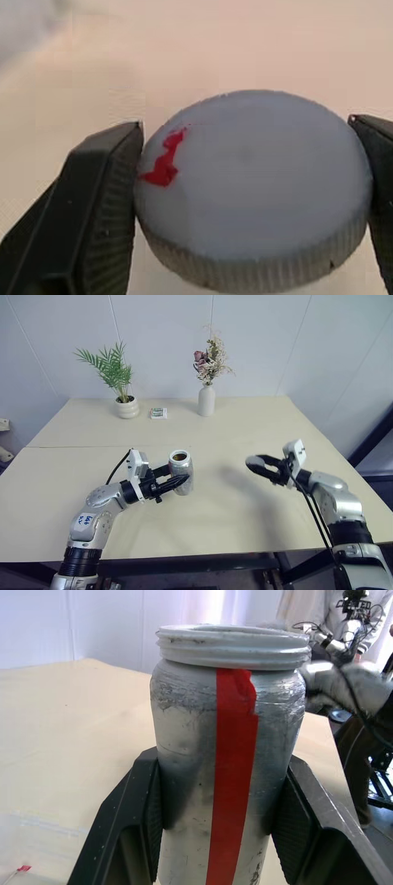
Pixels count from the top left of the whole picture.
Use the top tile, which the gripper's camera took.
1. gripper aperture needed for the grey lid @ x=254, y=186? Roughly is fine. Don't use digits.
forty-four millimetres
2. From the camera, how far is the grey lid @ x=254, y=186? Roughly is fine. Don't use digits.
eighty-three millimetres
